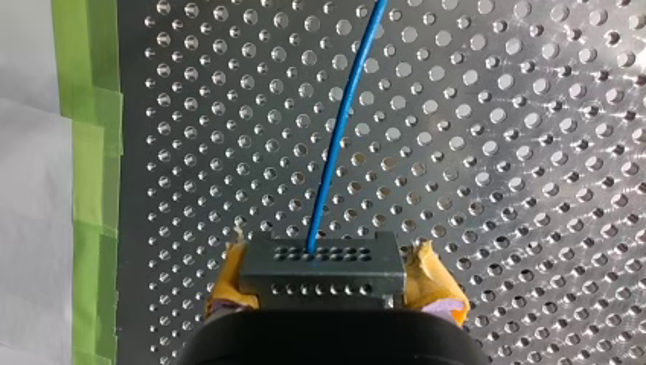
> the surface at (616, 263) or the surface at (92, 345) nearer to camera
The surface at (616, 263).
> Judge whether the surface at (608, 140) lies more than 70 cm away from the camera. Yes or no?
No.
> how far between the surface at (92, 345) and the surface at (608, 140)
42.7 cm.
